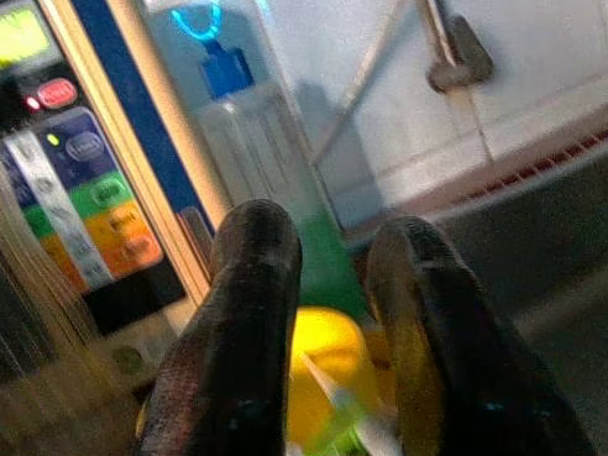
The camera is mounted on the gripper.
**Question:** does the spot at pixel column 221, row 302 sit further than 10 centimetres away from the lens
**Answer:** no

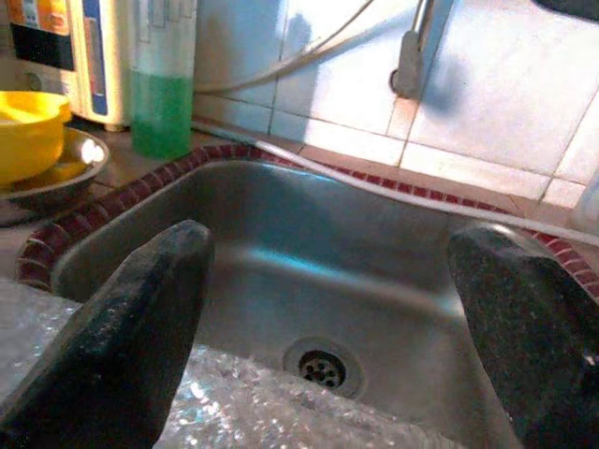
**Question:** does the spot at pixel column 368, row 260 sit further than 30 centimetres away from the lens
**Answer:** yes

